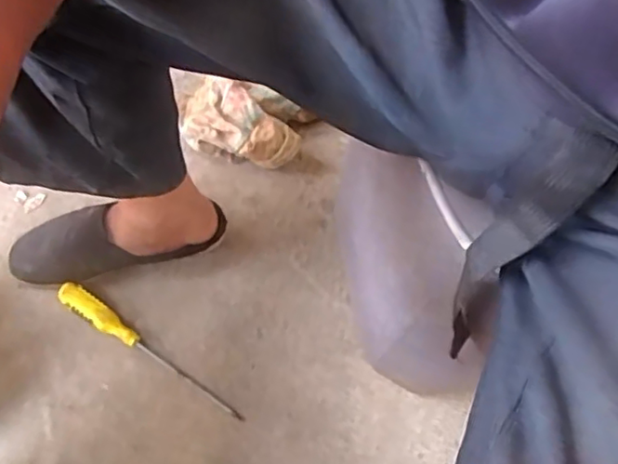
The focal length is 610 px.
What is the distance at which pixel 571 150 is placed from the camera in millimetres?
288

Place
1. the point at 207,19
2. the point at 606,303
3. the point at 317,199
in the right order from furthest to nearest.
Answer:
the point at 317,199 → the point at 207,19 → the point at 606,303

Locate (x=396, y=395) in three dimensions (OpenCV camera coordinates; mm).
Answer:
(97, 184, 694)

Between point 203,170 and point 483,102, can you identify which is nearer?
point 483,102

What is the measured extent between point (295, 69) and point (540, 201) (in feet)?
0.56

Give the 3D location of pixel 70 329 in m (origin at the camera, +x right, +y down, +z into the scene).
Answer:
(-0.276, 0.113, 0.686)

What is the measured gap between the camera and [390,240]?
538 millimetres

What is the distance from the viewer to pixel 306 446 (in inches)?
25.78

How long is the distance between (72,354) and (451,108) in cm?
51.2

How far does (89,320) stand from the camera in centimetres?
67.2

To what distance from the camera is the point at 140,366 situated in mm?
680

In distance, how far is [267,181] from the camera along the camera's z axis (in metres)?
0.82

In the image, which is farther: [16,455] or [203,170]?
[203,170]

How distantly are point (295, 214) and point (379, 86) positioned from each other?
0.43m

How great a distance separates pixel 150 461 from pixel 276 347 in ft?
0.61

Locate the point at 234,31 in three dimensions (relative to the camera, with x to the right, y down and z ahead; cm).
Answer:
(-4.6, -12.3, 37.3)

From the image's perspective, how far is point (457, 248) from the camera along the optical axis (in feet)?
1.40

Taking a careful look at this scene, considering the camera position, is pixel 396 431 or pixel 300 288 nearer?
pixel 396 431

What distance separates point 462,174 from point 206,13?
7.27 inches

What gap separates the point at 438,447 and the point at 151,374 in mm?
323

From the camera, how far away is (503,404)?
11.92 inches

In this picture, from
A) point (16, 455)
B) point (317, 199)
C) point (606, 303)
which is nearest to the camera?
point (606, 303)

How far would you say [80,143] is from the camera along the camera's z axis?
0.56 meters
